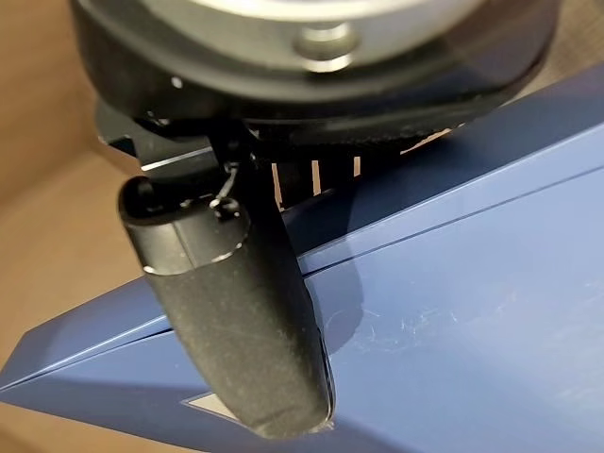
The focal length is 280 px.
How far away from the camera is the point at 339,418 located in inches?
5.33

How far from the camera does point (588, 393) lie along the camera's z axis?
0.381 feet

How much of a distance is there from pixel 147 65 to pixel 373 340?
0.100m

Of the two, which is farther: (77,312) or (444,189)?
(77,312)

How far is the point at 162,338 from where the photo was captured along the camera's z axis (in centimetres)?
10.6

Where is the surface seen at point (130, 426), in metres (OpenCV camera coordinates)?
(-0.088, 0.099, 0.147)

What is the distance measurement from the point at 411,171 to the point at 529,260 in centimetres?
4.2

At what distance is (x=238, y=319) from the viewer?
6.1 centimetres

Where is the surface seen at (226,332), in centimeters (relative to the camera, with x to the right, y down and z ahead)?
(-1.6, 2.1, 6.2)

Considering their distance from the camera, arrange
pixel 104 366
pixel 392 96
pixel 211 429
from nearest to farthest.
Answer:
pixel 392 96
pixel 104 366
pixel 211 429

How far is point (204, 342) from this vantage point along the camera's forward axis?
63 millimetres

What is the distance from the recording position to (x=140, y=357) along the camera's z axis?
0.368ft

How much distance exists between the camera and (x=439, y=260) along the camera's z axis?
83 mm

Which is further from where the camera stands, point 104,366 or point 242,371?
point 104,366

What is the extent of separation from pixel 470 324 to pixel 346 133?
7.9 cm

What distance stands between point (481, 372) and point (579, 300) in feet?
0.146

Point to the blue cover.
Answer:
(472,284)

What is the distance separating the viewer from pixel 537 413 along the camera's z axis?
13.0cm
